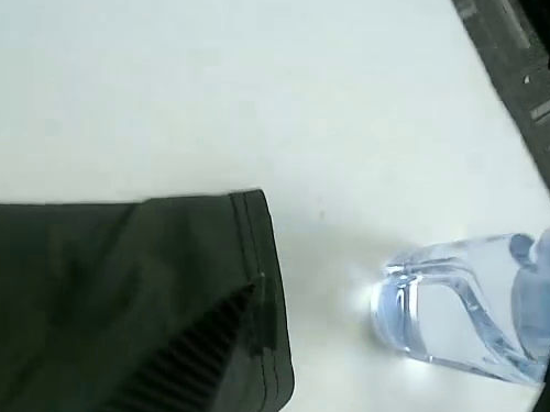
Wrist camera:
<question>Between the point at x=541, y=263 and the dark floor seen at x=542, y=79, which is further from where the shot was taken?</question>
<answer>The dark floor seen at x=542, y=79</answer>
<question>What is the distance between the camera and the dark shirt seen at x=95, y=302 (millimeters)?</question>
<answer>237 millimeters</answer>
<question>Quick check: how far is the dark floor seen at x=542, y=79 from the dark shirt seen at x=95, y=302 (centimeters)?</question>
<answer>137.5 centimeters</answer>
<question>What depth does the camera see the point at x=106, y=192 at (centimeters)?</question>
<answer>25.7 centimeters</answer>
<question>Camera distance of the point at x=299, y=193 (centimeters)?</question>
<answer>28.0 centimeters</answer>
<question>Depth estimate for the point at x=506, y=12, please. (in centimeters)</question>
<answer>130.2 centimeters</answer>
